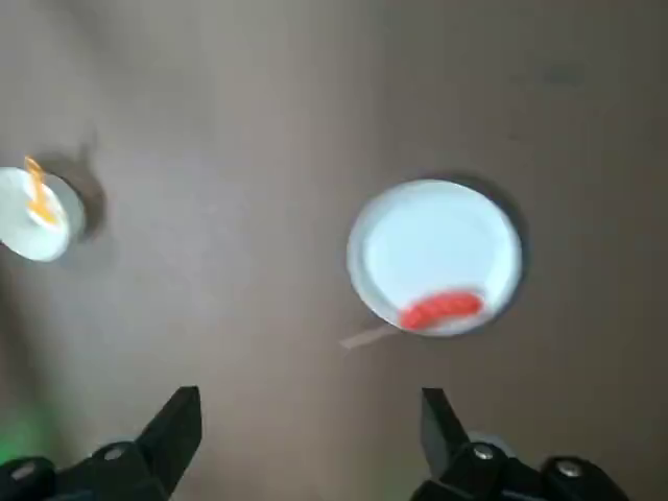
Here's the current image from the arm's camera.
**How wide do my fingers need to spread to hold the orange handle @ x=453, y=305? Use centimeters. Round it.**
~3 cm

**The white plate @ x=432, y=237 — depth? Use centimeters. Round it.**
~46 cm

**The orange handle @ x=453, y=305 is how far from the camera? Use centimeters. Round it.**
~46 cm

